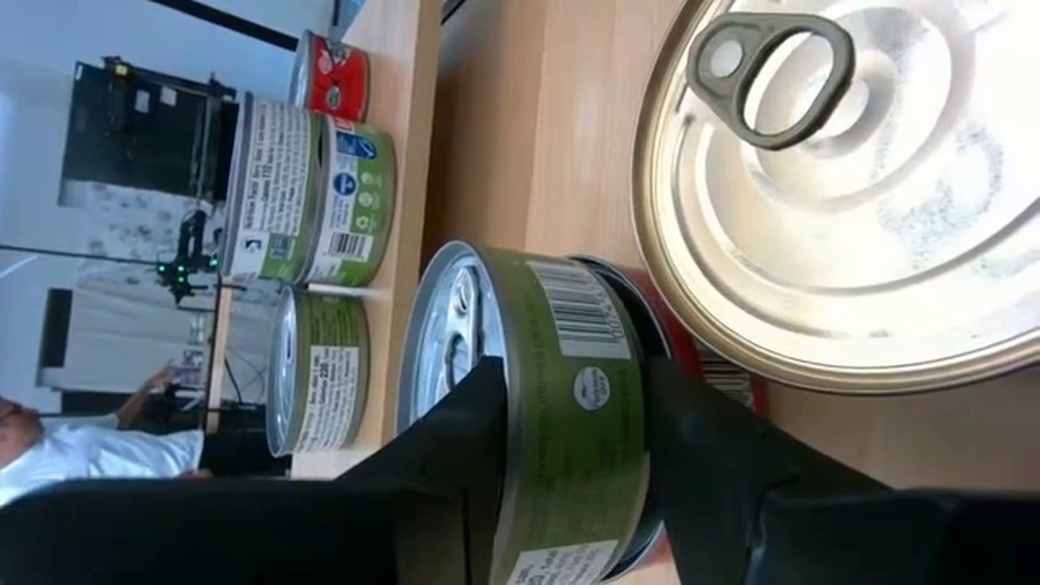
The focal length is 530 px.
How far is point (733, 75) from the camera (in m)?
0.092
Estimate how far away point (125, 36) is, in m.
3.055
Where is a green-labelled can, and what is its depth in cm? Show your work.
Pixel: (319, 348)
Opposite edges: (312, 451), (325, 297)
Apparent span = √((325 − 312)² + (451 − 297)²) = 155 px
Real span ≈ 7.4 cm
Depth = focal length × real span / apparent span = 530 × 7.4 / 155 = 25.3 cm
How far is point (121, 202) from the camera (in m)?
3.215
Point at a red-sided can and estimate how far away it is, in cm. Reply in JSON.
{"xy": [330, 72], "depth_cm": 28.8}
